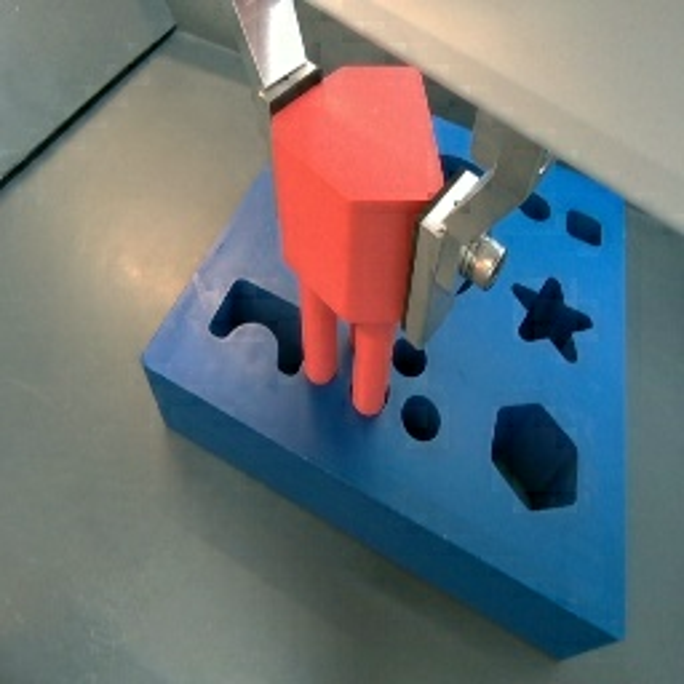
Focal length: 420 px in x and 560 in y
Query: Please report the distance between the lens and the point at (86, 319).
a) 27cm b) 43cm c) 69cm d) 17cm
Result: a) 27cm
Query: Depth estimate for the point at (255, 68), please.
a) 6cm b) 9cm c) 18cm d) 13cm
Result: d) 13cm
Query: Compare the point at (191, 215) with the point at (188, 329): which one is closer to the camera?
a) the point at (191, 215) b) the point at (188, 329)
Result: b) the point at (188, 329)
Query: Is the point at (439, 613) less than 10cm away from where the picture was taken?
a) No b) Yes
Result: a) No
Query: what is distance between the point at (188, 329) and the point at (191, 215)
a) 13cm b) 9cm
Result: a) 13cm
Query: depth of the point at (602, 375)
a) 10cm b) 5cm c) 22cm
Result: c) 22cm
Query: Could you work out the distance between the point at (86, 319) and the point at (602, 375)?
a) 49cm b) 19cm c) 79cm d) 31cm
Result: d) 31cm
